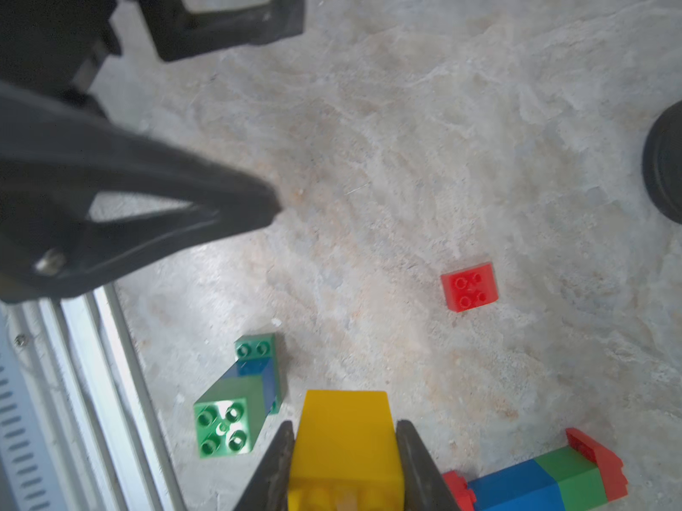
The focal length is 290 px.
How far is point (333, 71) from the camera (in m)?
0.26
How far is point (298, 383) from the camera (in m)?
0.27
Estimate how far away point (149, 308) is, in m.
0.26
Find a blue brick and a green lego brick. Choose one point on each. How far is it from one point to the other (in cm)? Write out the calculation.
Blue brick: at (520, 488), depth ≈ 25.8 cm
Green lego brick: at (576, 474), depth ≈ 25.4 cm
Difference in the image plane ≈ 5.0 cm
Depth difference = 25.8 - 25.4 = 0.4 cm
Distance = √(difference in the image plane² + depth difference²) = √(5.0² + 0.4²) = 5.0 cm
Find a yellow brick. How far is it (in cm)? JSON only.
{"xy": [346, 467], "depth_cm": 8.0}
